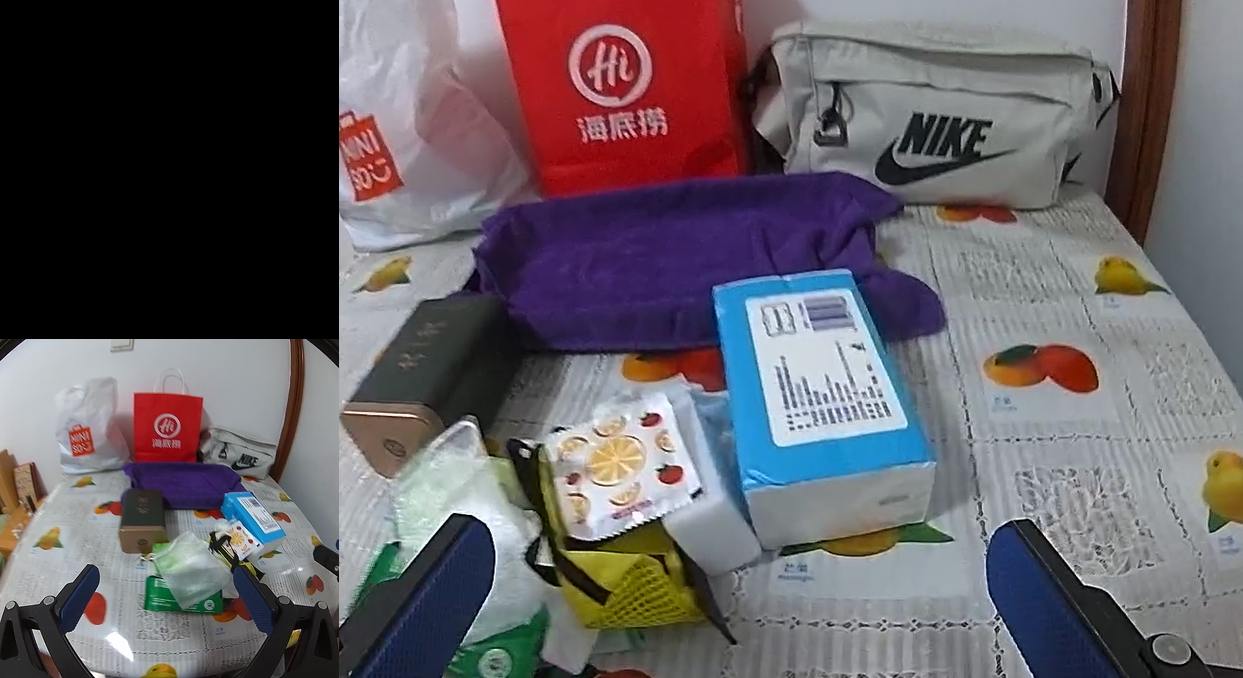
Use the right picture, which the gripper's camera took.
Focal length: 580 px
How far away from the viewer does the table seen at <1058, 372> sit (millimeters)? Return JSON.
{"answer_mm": 355}
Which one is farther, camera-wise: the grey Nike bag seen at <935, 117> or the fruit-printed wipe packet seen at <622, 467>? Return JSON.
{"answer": "grey Nike bag"}
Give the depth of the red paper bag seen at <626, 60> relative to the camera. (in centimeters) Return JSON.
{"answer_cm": 50.8}
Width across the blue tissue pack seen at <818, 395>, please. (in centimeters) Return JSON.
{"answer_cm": 8.9}
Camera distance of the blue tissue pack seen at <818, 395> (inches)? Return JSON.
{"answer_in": 11.1}
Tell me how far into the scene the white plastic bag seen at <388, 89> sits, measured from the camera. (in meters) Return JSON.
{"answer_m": 0.461}
